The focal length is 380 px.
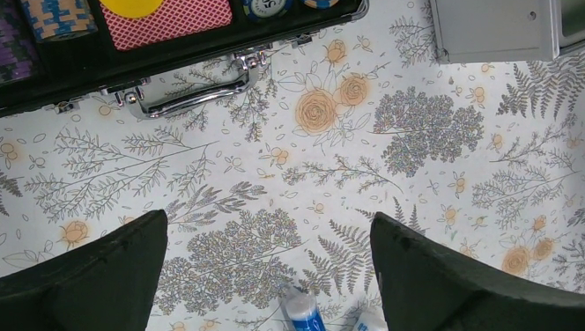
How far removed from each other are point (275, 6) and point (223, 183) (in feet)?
0.505

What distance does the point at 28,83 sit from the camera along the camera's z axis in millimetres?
243

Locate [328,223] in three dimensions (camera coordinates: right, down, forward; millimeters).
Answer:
(35, 58, 380)

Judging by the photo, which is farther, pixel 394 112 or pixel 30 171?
pixel 394 112

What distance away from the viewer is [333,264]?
1.292 ft

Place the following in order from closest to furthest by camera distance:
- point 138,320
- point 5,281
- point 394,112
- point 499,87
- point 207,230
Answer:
1. point 5,281
2. point 138,320
3. point 207,230
4. point 394,112
5. point 499,87

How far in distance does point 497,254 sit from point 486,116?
0.172 metres

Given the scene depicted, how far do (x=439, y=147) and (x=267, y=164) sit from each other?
0.601 ft

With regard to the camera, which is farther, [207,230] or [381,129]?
[381,129]

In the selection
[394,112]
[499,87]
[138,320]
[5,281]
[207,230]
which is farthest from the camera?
[499,87]

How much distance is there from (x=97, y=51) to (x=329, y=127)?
20.2 cm

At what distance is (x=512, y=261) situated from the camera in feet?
1.548

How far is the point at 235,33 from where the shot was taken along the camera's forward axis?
288 millimetres

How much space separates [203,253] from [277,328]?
121 mm

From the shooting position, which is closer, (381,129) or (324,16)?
(324,16)

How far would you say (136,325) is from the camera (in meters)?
0.115

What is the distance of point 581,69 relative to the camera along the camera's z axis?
434 mm

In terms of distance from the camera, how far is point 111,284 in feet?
0.316

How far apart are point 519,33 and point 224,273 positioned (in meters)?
0.313

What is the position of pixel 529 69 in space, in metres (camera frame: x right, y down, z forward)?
(0.249, -0.101, 0.412)

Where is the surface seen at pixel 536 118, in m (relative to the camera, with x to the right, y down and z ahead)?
(0.268, -0.052, 0.430)

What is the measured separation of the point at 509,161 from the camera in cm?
43.4

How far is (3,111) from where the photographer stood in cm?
24.0
